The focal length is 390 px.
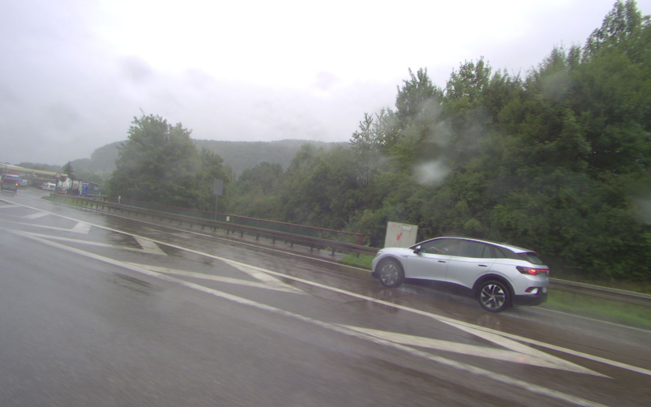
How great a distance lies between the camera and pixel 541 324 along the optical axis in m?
8.02

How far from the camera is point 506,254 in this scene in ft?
28.4

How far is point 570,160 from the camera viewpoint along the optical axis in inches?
632

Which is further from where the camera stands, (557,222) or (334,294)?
(557,222)

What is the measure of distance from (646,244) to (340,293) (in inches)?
482

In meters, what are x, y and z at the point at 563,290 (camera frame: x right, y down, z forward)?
(5.07, 1.78, 7.94)

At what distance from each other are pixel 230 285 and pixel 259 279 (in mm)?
1234

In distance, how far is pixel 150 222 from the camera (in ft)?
88.6

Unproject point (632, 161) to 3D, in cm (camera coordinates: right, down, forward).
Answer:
(1413, -186, 1732)

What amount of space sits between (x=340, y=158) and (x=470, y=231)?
132 ft

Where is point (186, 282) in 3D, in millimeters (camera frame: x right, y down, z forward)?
(-2743, 1512, 7697)

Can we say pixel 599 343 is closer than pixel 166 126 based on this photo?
Yes

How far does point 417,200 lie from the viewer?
65.4ft

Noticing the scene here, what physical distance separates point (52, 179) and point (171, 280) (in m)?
49.0

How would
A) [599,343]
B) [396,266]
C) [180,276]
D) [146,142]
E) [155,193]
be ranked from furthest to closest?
[146,142]
[155,193]
[396,266]
[180,276]
[599,343]

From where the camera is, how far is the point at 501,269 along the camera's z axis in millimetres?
8634

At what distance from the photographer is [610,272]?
1386 cm

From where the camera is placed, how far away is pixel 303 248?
1908 centimetres

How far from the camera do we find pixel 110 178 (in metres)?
36.9

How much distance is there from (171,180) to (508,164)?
3198 centimetres

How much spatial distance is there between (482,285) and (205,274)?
6.45 metres

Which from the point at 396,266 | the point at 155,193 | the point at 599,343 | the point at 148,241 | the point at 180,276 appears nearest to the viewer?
the point at 599,343
